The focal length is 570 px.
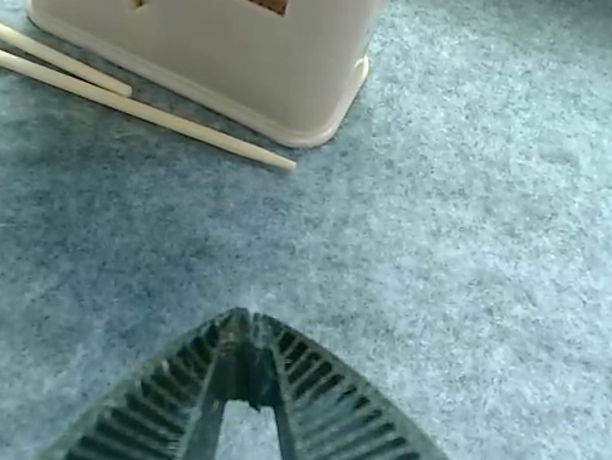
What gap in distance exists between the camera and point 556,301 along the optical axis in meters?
0.220

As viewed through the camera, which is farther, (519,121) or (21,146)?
(519,121)

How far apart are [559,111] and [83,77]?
0.219m

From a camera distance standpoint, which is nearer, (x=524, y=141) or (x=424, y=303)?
(x=424, y=303)

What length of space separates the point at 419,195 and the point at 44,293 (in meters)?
0.144

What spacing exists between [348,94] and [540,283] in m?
0.109

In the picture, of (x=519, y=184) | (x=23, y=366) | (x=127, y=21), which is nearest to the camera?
(x=23, y=366)

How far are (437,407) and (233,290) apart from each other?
7.7 cm

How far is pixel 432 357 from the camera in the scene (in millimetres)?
196

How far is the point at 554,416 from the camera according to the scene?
0.196 m

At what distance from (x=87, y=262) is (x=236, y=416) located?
7.0 centimetres

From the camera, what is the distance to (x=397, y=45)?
277 mm

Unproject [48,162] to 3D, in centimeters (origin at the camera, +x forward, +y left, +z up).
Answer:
(20.1, 9.3, 2.4)

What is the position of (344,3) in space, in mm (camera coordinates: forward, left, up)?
(181, -12, 73)

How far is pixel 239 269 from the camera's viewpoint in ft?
0.641

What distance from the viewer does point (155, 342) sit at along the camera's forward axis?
17.7 cm

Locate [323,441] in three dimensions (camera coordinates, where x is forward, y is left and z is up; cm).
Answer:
(9.1, -0.3, -3.4)

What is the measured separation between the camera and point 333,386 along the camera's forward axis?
10.6cm

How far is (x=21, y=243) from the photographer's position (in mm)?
184

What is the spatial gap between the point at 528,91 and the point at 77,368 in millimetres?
237

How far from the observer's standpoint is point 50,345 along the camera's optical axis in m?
0.170

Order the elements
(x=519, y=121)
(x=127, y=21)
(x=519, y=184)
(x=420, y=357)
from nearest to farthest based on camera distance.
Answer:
1. (x=420, y=357)
2. (x=127, y=21)
3. (x=519, y=184)
4. (x=519, y=121)

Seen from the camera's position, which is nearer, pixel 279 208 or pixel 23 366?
pixel 23 366
